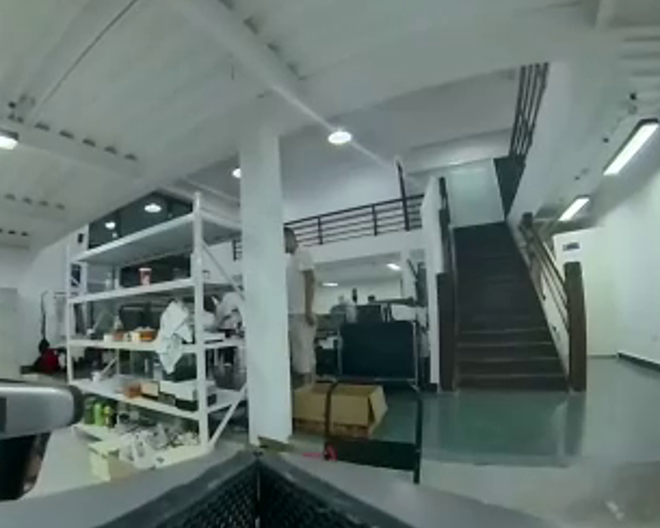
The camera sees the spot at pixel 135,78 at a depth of 1.9 m.
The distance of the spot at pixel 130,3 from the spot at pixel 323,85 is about 1.4 m.
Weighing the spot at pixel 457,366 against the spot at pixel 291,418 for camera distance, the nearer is the spot at pixel 291,418.
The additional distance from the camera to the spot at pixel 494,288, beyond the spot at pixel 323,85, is 2.6 m.
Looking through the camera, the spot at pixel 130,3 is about 1.3 m away.
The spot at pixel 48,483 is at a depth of 1.5 m.
